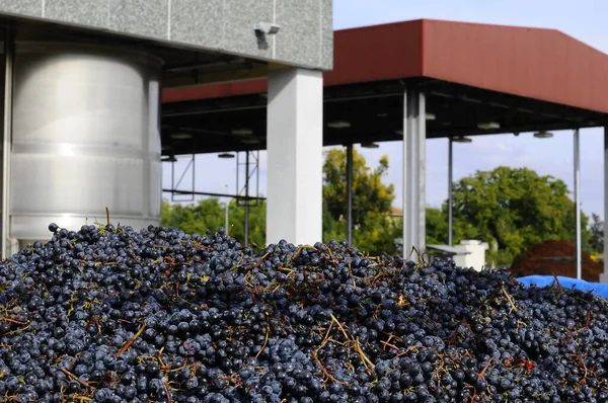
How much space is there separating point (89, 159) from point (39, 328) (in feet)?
26.2

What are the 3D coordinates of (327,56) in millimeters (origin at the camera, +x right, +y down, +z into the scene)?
(321, -1963, 12711)

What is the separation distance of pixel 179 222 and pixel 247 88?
33292mm

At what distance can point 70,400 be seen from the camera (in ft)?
8.43

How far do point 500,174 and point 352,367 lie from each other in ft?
127

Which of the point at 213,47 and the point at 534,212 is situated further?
the point at 534,212

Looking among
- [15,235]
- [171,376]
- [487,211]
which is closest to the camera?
[171,376]

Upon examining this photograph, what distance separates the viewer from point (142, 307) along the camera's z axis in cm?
298

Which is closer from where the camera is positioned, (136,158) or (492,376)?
(492,376)

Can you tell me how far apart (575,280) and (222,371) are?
161 inches

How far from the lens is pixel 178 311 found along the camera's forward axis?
291cm

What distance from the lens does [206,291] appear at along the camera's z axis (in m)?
3.04

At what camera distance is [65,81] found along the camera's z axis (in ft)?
34.8

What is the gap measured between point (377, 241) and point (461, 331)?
32.9 metres

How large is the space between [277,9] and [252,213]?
34.7 metres

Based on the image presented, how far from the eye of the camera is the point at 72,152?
1060 centimetres

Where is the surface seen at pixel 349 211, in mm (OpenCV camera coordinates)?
(1248, 266, 26062)

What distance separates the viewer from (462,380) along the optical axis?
2926 millimetres

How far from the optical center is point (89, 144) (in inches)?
421

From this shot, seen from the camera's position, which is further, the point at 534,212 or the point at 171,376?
the point at 534,212

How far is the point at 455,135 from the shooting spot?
2378 centimetres

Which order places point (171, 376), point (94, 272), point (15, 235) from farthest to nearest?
1. point (15, 235)
2. point (94, 272)
3. point (171, 376)

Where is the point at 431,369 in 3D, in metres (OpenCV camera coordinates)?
(0.39, 0.51, 2.87)
